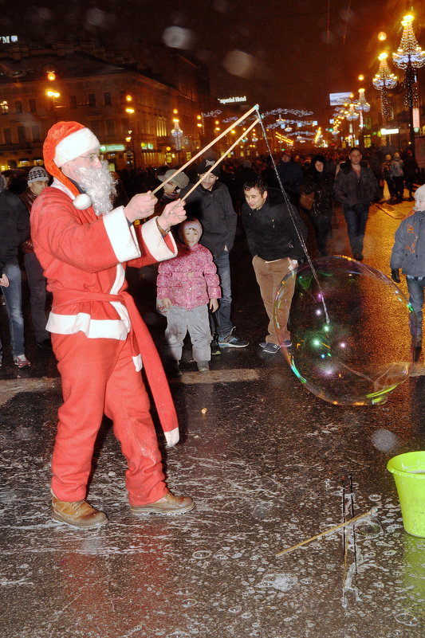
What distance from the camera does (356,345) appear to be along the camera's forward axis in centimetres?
610

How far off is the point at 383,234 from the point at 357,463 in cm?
1218

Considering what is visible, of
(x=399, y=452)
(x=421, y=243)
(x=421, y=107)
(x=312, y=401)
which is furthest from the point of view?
(x=421, y=107)

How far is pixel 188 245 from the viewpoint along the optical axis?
7156 millimetres

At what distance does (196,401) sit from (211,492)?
189cm

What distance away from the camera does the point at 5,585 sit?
11.4ft

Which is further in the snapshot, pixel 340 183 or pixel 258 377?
pixel 340 183

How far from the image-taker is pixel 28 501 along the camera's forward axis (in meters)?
4.42

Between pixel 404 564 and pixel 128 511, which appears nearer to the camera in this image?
pixel 404 564

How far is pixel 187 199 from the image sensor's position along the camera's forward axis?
324 inches

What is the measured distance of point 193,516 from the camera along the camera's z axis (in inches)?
161

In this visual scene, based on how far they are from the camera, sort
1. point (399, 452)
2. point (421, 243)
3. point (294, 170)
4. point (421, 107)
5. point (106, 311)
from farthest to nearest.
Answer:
point (421, 107)
point (294, 170)
point (421, 243)
point (399, 452)
point (106, 311)

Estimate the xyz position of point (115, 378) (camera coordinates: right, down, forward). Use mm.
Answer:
(-533, 327, 3947)

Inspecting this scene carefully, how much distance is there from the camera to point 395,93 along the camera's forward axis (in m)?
79.2

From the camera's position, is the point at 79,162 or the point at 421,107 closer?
the point at 79,162

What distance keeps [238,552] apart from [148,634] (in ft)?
2.45

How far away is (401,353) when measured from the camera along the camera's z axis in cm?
546

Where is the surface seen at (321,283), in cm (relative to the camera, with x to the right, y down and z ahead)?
(82, -27, 543)

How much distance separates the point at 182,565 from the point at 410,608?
3.62 ft

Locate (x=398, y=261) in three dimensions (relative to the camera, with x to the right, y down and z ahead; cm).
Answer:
(188, -58, 729)

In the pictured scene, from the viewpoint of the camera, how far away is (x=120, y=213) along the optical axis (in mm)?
3344

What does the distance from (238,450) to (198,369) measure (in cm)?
228

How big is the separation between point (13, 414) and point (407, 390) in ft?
11.1
